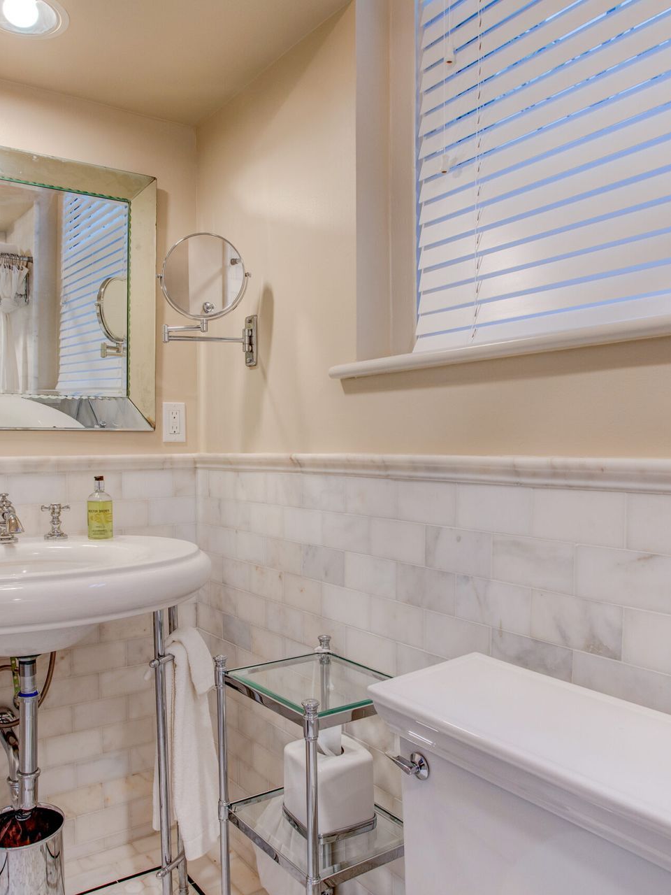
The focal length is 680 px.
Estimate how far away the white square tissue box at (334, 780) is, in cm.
122.5
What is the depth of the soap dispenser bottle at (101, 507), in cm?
173.2
